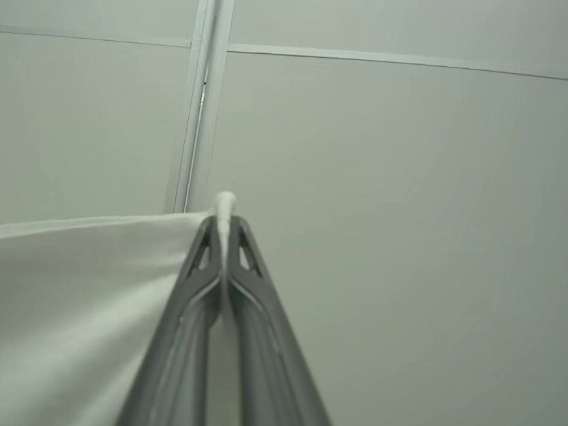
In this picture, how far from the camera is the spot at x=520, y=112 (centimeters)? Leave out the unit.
75.2
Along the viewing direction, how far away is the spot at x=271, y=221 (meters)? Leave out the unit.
0.654
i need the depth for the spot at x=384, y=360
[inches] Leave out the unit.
24.7
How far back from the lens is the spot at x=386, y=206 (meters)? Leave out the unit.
0.686
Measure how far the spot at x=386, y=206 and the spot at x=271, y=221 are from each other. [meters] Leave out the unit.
0.225
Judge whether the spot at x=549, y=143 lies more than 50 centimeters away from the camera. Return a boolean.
true
